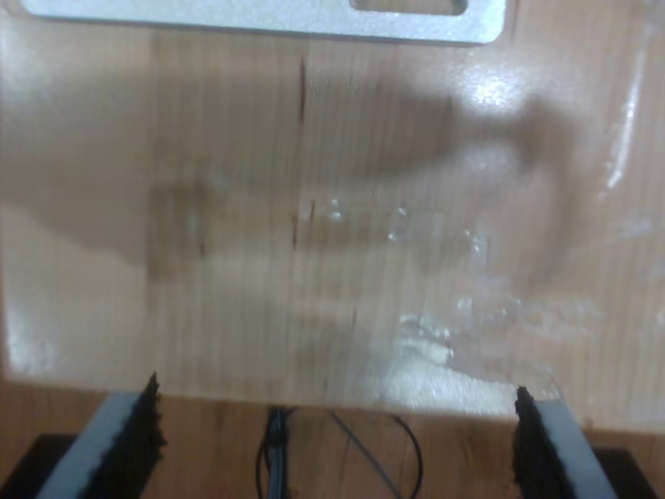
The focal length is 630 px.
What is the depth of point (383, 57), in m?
0.181
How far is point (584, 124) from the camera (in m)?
0.186
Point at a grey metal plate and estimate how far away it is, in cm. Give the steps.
Pixel: (479, 25)
Edges: (116, 21), (503, 21)
Size in the image = 503 - 116 = 387 px
Physical size ≈ 10.5 cm
Distance from the camera = focal length · physical size / size in the image = 630 · 10.5 / 387 = 17.1 cm
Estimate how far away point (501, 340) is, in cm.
20.1
